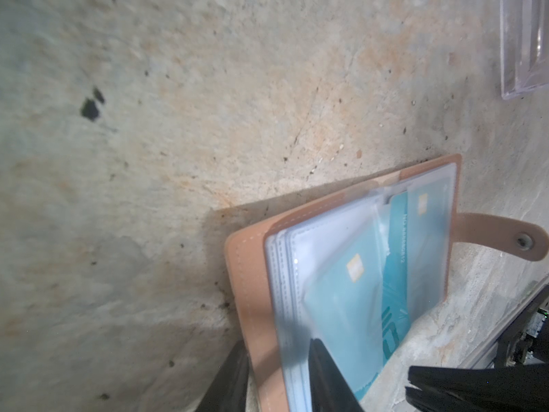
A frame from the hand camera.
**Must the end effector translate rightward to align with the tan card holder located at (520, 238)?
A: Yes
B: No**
A

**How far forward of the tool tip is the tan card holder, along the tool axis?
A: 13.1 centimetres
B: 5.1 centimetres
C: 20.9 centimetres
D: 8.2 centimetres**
B

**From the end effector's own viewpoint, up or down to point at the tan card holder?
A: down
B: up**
B

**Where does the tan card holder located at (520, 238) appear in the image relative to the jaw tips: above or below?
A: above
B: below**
A

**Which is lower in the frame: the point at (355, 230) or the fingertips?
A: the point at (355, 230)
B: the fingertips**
B

